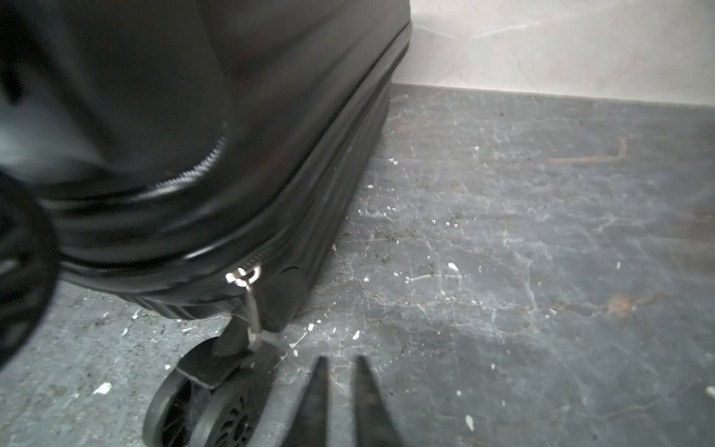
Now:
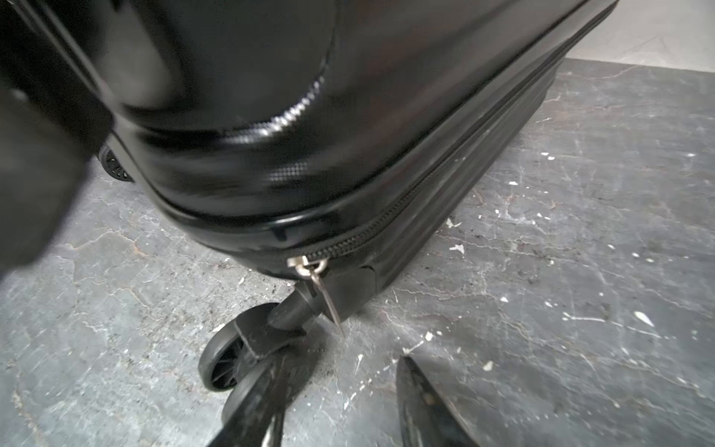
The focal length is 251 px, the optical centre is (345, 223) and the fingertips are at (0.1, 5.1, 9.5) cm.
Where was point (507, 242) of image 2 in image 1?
[367, 234]
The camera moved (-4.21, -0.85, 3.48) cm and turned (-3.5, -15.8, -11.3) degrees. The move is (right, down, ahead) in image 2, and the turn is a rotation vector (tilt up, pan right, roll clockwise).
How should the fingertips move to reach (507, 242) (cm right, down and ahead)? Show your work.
Match in image 1: (367, 234)
Lens distortion: small
Corrected for the turn = (367, 234) rotated by (3.5, 15.8, 11.3) degrees = (439, 230)
Shift in x = 439 - 507 = -68 px
Pixels from centre = 439 - 345 = 94 px
Depth = (focal length * move right - pixels from centre * move ahead) / shift = (251 * (-4.21) - 94 * 3.48) / (-68) = (-1056.71 - 327.12) / (-68) = -1383.83 / (-68) = 20.4 cm
Right of the camera = (x - centre x) * depth / focal length = (507 - 345) * 20.4 / 251 = 13.2 cm
Down from the camera = (y - centre y) * depth / focal length = (242 - 223) * 20.4 / 251 = 1.5 cm
Offset = (right, down, depth) - fingertips = (13.2, 1.5, 20.4) - (0.1, 5.1, 9.5) = (13.1, -3.6, 10.9) cm
Would the fingertips close on that exact spot? no
